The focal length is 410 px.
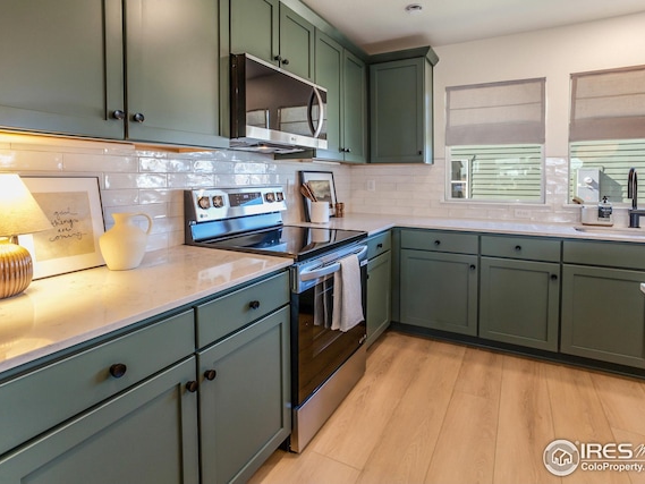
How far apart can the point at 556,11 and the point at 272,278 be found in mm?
2703

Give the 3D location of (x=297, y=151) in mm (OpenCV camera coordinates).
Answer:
(-164, -593, 2669)

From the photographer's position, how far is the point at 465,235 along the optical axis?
2.87m

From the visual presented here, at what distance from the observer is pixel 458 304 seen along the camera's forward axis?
294cm

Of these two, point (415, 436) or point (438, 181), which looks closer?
point (415, 436)

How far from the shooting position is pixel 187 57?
1640 millimetres

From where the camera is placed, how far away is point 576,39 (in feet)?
9.75

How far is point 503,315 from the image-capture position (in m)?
2.80

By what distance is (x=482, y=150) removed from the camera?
11.2 feet

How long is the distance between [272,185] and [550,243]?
72.0 inches

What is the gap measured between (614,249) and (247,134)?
223 cm

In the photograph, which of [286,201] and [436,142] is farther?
[436,142]

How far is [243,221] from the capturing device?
2360 millimetres

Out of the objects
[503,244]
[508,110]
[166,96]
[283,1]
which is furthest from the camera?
[508,110]

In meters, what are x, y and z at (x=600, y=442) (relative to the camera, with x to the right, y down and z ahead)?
(1.29, 0.93, 1.90)

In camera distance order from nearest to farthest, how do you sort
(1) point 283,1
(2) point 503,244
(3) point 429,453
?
1. (3) point 429,453
2. (1) point 283,1
3. (2) point 503,244

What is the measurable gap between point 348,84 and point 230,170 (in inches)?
50.7

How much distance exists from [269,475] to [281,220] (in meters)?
1.55

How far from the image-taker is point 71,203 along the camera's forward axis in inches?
61.1

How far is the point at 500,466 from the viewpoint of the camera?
5.74 ft

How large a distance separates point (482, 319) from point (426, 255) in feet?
1.91

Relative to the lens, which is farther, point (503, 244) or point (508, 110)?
point (508, 110)

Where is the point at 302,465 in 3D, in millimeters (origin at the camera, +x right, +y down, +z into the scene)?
(-89, 964, 1761)
